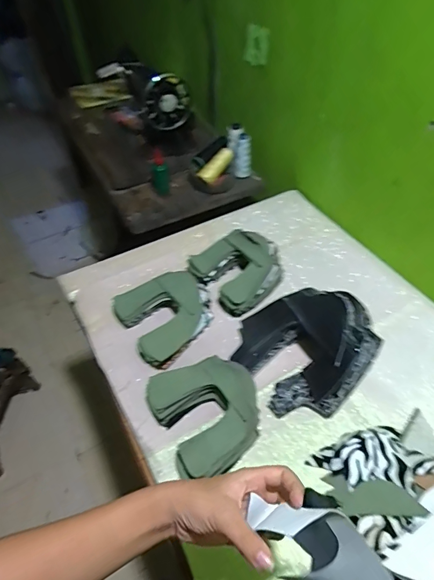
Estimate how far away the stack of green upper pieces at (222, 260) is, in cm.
77.6
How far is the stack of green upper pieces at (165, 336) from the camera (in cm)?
71.8
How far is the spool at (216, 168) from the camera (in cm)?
101.2
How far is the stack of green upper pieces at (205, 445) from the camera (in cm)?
57.5
